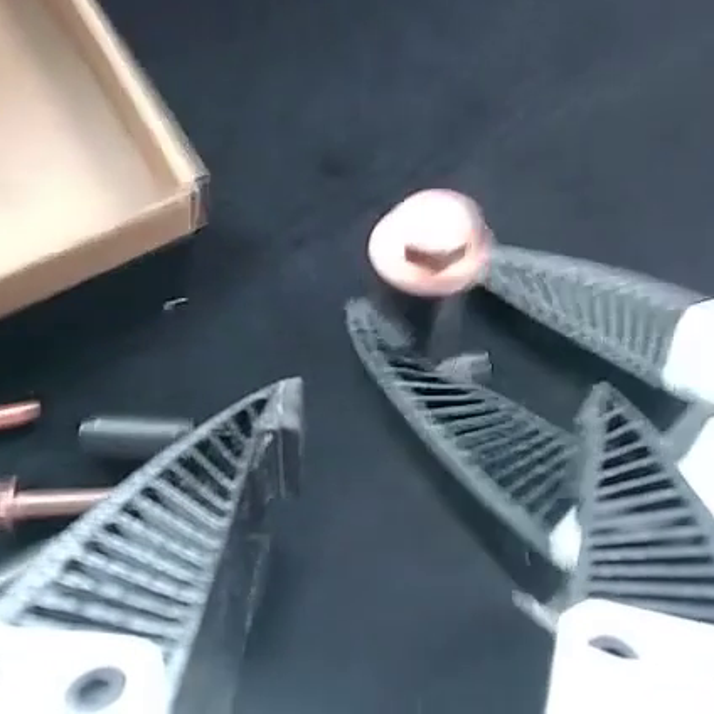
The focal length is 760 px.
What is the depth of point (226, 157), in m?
0.33
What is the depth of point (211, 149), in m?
0.33
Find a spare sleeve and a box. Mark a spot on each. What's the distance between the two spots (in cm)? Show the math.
Spare sleeve: pixel (132, 435), depth ≈ 27.8 cm
Box: pixel (24, 268), depth ≈ 25.4 cm
Gap in the image plane ≈ 6.6 cm
Depth gap = 27.8 - 25.4 = 2.4 cm
Straight-line distance = √(gap in the image plane² + depth gap²) = √(6.6² + 2.4²) = 7.0 cm
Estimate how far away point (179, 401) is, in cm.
29.3
